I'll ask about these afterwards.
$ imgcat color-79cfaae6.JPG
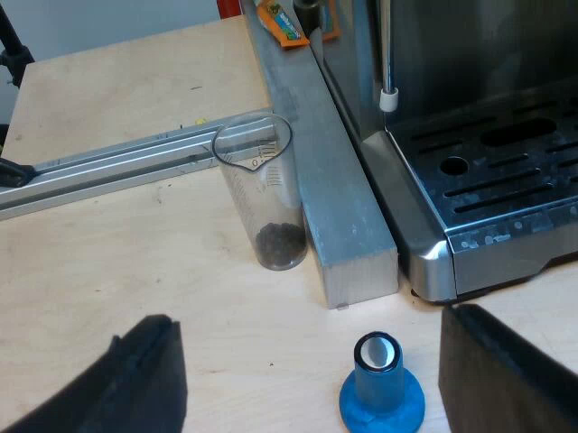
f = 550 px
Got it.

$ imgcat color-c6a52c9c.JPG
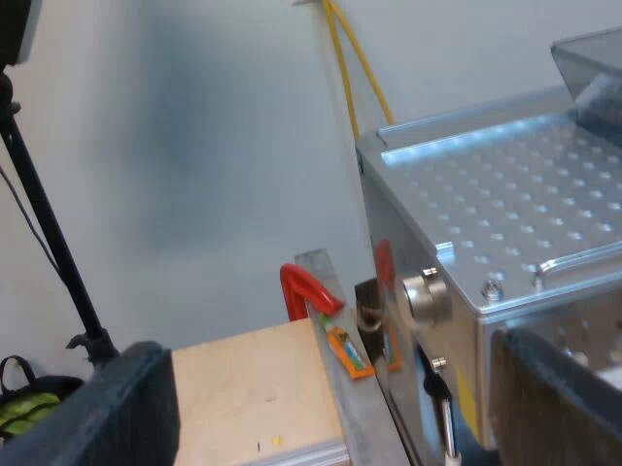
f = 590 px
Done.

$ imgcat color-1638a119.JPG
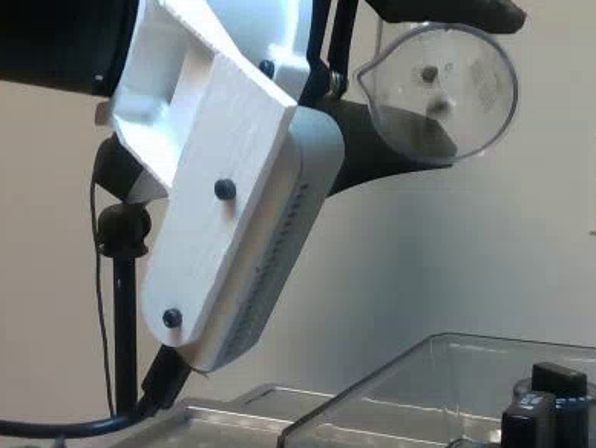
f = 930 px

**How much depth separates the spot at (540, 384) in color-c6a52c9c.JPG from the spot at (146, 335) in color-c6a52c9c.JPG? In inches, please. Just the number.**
51.3

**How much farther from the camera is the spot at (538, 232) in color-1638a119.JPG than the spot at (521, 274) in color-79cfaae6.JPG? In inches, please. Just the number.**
31.4

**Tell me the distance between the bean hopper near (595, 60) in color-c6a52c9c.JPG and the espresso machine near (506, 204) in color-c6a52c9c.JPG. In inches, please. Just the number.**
5.1

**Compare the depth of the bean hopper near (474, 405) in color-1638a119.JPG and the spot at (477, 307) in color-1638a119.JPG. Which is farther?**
spot at (477, 307) in color-1638a119.JPG

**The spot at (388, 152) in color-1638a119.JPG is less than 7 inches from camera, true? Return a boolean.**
false

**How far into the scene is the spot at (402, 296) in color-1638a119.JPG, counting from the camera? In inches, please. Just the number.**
50.0

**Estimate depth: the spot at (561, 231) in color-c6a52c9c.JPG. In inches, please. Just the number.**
12.9

